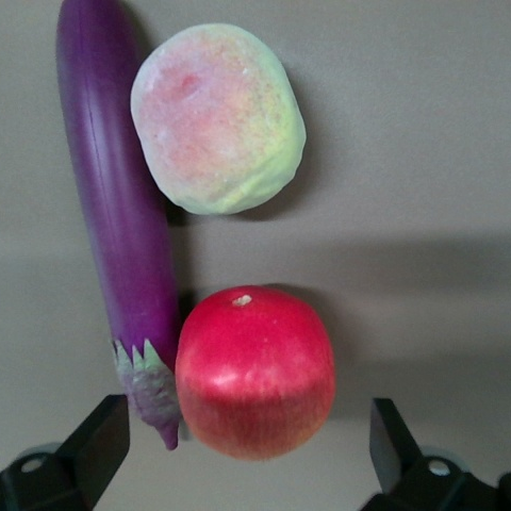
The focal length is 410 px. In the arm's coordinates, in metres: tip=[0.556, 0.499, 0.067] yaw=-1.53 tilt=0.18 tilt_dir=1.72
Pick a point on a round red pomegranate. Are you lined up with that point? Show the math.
Round red pomegranate: pixel (254, 364)
Spot straight below the gripper: (253, 407)
Error right in the image ≈ 0.001 m
Error up in the image ≈ 0.017 m
Image right, in the arm's axes = (cos(yaw), sin(yaw)) = (cos(-1.53), sin(-1.53)) = (0.041, -0.999)
Image up, in the arm's axes = (-sin(yaw), cos(yaw)) = (0.999, 0.041)
Move = error right · image right + error up · image up = 0.001 · (0.041, -0.999) + 0.017 · (0.999, 0.041) = (0.017, 0.000) m
New position = tip + move = (0.556, 0.499) + (0.017, 0.000) = (0.573, 0.499) m
Distance to move = √(0.017² + 0.000²) = 0.017 m
Lined up (within 0.02 m)? 0.017 < 0.02, so yes
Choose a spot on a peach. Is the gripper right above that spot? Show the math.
Peach: pixel (219, 122)
Spot straight below the gripper: (253, 407)
Error right in the image ≈ -0.011 m
Error up in the image ≈ 0.110 m
Image right, in the arm's axes = (cos(yaw), sin(yaw)) = (cos(-1.53), sin(-1.53)) = (0.041, -0.999)
Image up, in the arm's axes = (-sin(yaw), cos(yaw)) = (0.999, 0.041)
Move = error right · image right + error up · image up = -0.011 · (0.041, -0.999) + 0.110 · (0.999, 0.041) = (0.109, 0.015) m
New position = tip + move = (0.556, 0.499) + (0.109, 0.015) = (0.665, 0.514) m
Distance to move = √(0.109² + 0.015²) = 0.110 m
Lined up (within 0.02 m)? 0.110 ≥ 0.02, so no
